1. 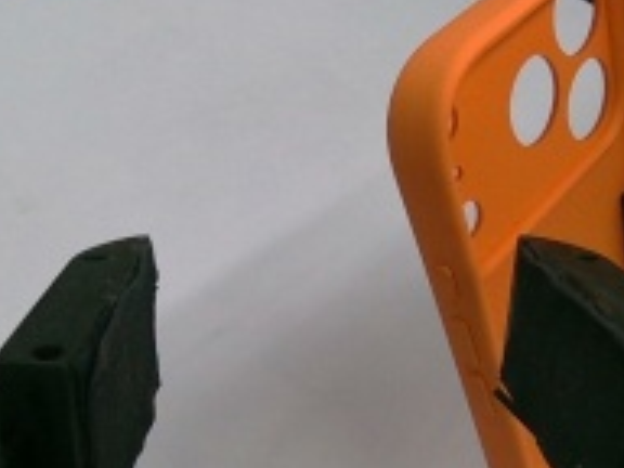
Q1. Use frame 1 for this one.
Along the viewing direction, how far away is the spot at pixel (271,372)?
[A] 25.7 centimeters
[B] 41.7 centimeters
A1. A

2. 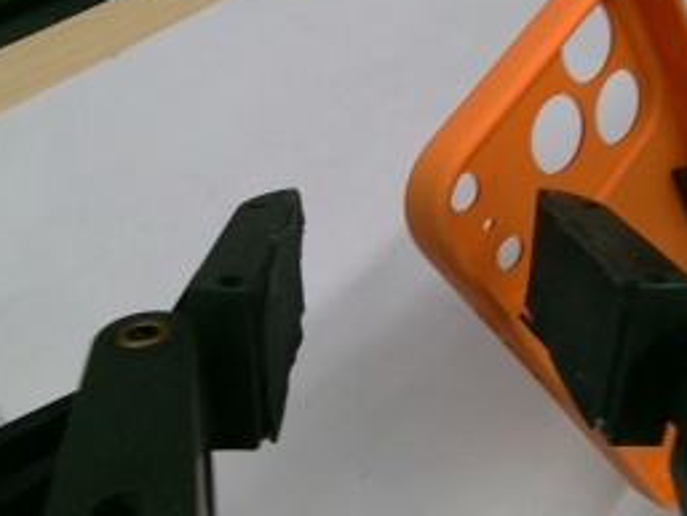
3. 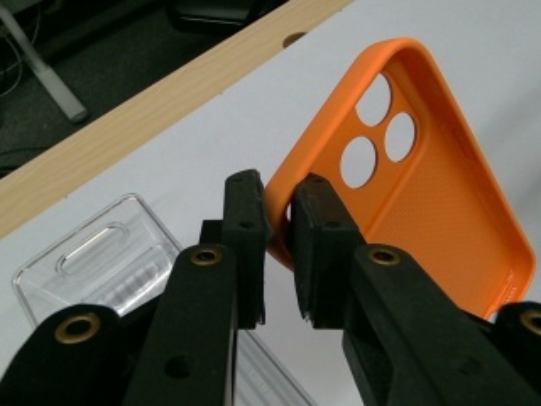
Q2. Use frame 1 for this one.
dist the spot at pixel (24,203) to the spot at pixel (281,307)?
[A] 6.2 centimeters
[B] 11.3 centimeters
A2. B

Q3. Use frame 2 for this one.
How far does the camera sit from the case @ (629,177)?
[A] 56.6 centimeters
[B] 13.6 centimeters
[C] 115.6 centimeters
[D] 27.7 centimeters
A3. B

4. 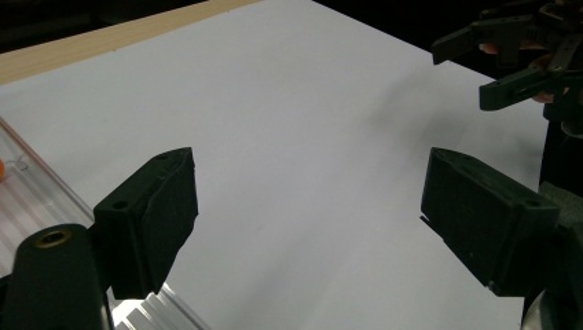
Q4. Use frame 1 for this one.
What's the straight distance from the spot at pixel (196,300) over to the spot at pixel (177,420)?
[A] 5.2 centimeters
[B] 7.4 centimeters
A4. A

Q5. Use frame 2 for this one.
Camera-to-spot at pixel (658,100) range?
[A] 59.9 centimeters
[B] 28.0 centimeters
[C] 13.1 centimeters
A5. C

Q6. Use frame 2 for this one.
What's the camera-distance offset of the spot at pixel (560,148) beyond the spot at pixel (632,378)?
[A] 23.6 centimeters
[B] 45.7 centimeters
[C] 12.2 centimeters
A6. A

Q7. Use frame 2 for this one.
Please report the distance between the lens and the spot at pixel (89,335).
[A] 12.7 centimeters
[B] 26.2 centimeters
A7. B

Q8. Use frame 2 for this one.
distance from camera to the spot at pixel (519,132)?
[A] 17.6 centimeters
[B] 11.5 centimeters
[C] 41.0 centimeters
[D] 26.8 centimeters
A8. B

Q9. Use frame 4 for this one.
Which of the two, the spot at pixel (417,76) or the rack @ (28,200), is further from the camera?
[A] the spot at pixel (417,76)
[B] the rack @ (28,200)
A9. A

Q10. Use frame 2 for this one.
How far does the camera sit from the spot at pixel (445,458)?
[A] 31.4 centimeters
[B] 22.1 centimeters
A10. B

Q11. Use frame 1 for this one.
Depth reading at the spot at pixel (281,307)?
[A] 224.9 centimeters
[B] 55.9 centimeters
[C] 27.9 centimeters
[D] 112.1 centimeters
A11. C

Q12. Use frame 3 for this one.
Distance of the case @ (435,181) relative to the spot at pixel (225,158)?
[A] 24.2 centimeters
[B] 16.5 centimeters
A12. A

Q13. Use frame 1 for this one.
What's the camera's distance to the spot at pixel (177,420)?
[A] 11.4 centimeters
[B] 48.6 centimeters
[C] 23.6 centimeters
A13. C

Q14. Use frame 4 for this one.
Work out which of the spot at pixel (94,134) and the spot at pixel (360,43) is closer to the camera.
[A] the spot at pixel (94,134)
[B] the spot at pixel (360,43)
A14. A

